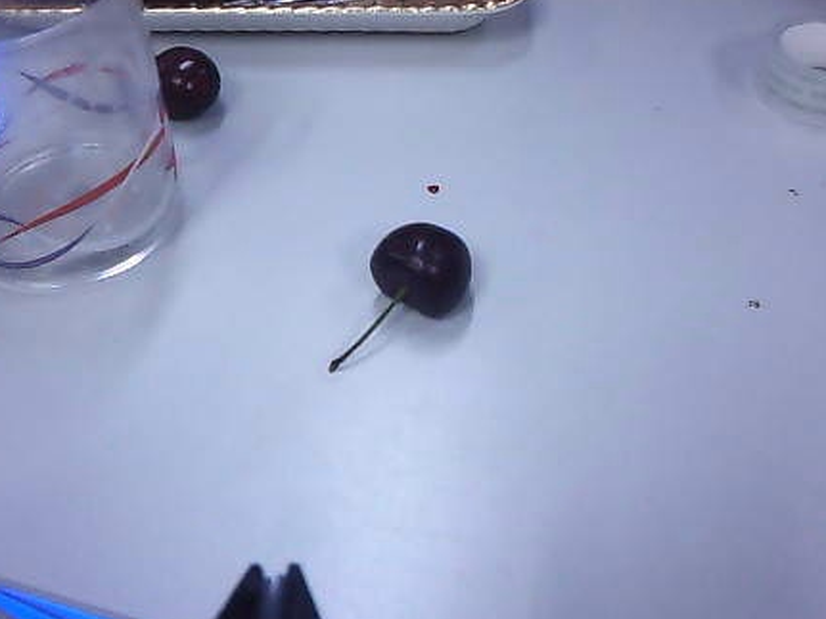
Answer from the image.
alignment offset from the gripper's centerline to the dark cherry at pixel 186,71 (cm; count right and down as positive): -6.0, 3.9
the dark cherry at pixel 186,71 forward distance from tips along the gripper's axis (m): 0.250
